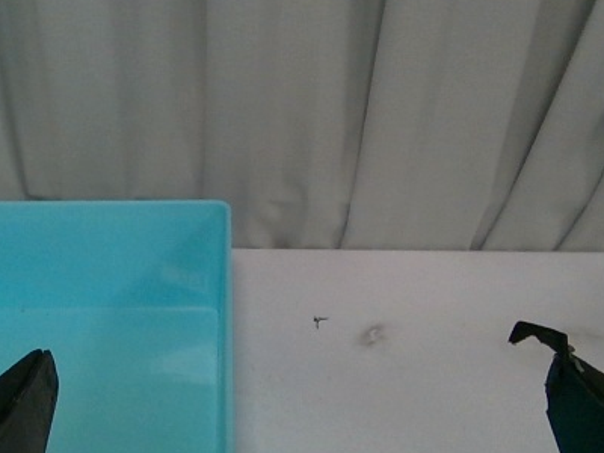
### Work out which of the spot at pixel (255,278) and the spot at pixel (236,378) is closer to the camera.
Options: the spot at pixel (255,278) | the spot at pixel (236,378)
the spot at pixel (236,378)

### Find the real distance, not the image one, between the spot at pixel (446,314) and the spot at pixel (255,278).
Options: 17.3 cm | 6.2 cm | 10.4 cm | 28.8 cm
17.3 cm

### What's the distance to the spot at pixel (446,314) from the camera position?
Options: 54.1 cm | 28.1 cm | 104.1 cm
54.1 cm

